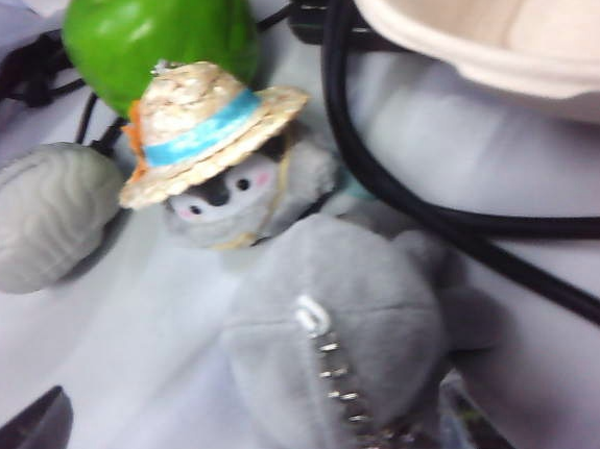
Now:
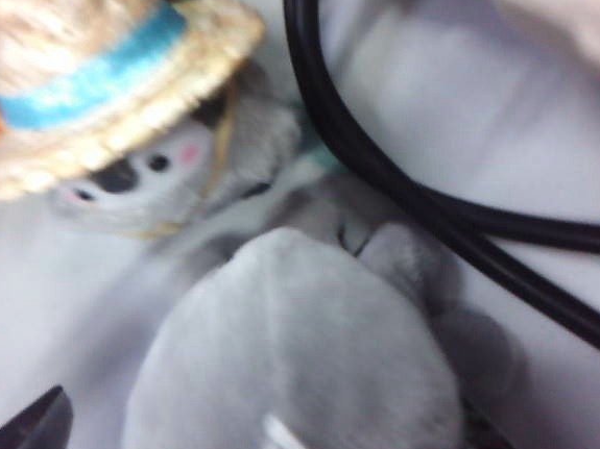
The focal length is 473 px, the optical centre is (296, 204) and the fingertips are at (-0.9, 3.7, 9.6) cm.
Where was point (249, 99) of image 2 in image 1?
[301, 144]
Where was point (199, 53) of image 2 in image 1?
[268, 112]
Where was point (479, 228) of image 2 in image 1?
[474, 231]
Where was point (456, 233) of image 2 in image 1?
[455, 232]
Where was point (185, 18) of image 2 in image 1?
[258, 97]
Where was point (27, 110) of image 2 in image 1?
[166, 153]
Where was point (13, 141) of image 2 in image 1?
[154, 175]
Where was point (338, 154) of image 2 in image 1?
[365, 185]
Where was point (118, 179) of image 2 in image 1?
[218, 196]
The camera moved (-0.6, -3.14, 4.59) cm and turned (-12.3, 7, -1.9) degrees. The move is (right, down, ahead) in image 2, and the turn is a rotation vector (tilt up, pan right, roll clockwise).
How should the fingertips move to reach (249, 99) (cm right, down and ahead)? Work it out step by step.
Match in image 1: (301, 144)
Lens distortion: small
Without the rotation = (301, 144) rotated by (12.3, -7, 1.9) degrees = (245, 35)
Shift in y = 35 - 99 = -64 px
Pixels from centre = 35 - 204 = -169 px
Depth = (focal length * move down - pixels from centre * move ahead) / shift = (473 * (-3.14) - (-169) * 4.59) / (-64) = (-1485.22 - (-775.71)) / (-64) = -709.51 / (-64) = 11.1 cm
Right of the camera = (x - centre x) * depth / focal length = (249 - 296) * 11.1 / 473 = -1.1 cm
Down from the camera = (y - centre y) * depth / focal length = (99 - 204) * 11.1 / 473 = -2.5 cm
Offset = (right, down, depth) - fingertips = (-1.1, -2.5, 11.1) - (-0.9, 3.7, 9.6) = (-0.2, -6.2, 1.5) cm
Between the fingers? no
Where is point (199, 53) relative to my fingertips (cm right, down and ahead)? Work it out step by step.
Match in image 1: (268, 112)
Lens distortion: small
Without the rotation = (268, 112) rotated by (12.3, -7, 1.9) degrees = (210, -4)
Shift in y = -4 - 53 = -57 px
Pixels from centre = -4 - 204 = -208 px
Depth = (focal length * move down - pixels from centre * move ahead) / shift = (473 * (-3.14) - (-208) * 4.59) / (-57) = (-1485.22 - (-954.72)) / (-57) = -530.5 / (-57) = 9.3 cm
Right of the camera = (x - centre x) * depth / focal length = (199 - 296) * 9.3 / 473 = -1.9 cm
Down from the camera = (y - centre y) * depth / focal length = (53 - 204) * 9.3 / 473 = -3.0 cm
Offset = (right, down, depth) - fingertips = (-1.9, -3.0, 9.3) - (-0.9, 3.7, 9.6) = (-1.0, -6.7, -0.3) cm
Between the fingers? no
